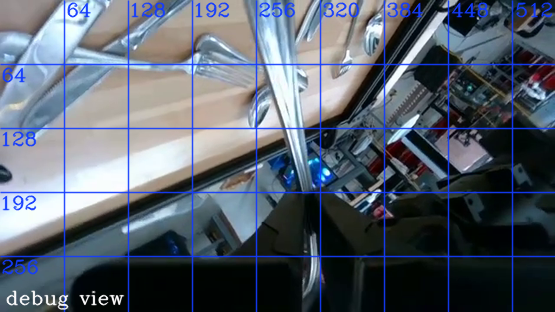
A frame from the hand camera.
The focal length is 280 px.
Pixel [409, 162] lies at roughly 15 ft from the camera.
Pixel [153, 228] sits 8 ft from the camera.
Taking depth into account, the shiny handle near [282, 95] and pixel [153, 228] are 9 ft apart.
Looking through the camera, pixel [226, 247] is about 10 ft away.
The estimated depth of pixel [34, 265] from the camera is 1 ft.
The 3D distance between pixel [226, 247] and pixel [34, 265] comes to 10 ft.
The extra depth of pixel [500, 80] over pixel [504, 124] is 13 ft.
